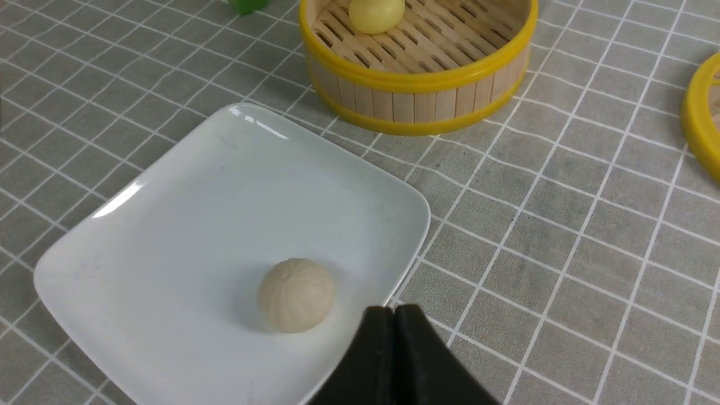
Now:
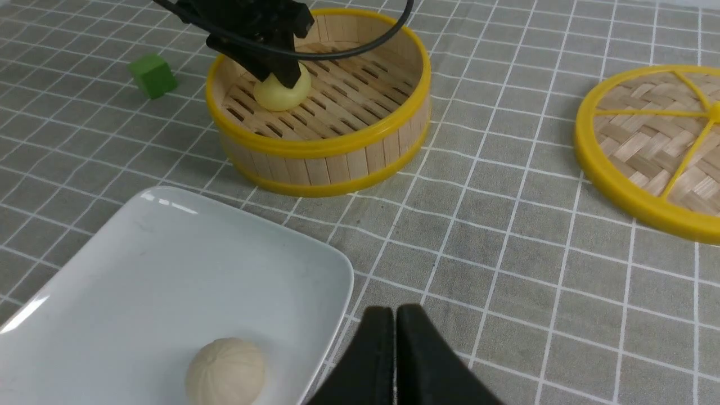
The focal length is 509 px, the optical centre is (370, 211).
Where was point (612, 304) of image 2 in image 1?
[700, 286]
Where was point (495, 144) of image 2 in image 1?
[594, 103]
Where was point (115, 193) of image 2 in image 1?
[199, 105]
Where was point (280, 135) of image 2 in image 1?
[367, 66]
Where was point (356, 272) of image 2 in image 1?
[432, 215]
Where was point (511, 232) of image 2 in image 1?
[600, 197]
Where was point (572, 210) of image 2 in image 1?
[670, 183]
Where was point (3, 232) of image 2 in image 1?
[92, 129]
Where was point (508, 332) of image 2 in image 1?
[584, 298]
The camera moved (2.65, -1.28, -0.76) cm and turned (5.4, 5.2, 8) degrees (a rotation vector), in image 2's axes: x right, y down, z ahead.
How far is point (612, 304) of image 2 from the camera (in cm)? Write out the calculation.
Same point in image 1: (700, 286)
Lens distortion: small
Corrected for the turn = (700, 286) rotated by (-5.4, -5.2, -8) degrees = (652, 288)
Shift in x = 652 - 612 = 40 px
Pixels from centre = 652 - 370 = 282 px
Depth = (focal length × move right - pixels from centre × move ahead) / shift = (509 × 2.65 - 282 × (-0.76)) / 40 = (1348.85 - (-214.32)) / 40 = 1563.17 / 40 = 39.1 cm
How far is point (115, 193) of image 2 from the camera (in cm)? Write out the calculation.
Same point in image 1: (199, 105)
Lens distortion: small
Corrected for the turn = (199, 105) rotated by (-5.4, -5.2, -8) degrees = (138, 180)
Shift in x = 138 - 115 = 23 px
Pixels from centre = 138 - 370 = -232 px
Depth = (focal length × move right - pixels from centre × move ahead) / shift = (509 × 2.65 - (-232) × (-0.76)) / 23 = (1348.85 - 176.32) / 23 = 1172.53 / 23 = 51.0 cm
